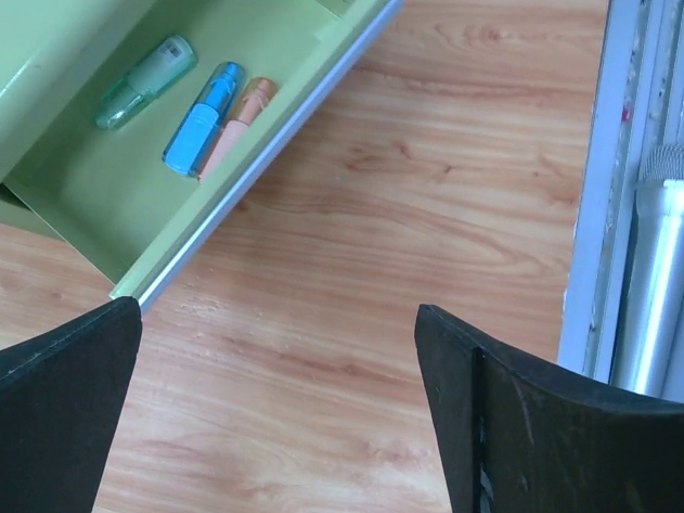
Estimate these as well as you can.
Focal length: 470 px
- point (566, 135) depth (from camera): 39 cm
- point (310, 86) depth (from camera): 26 cm
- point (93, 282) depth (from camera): 38 cm
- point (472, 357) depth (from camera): 10 cm
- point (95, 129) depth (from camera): 31 cm
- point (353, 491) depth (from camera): 35 cm
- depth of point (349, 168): 39 cm
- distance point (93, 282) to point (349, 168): 24 cm
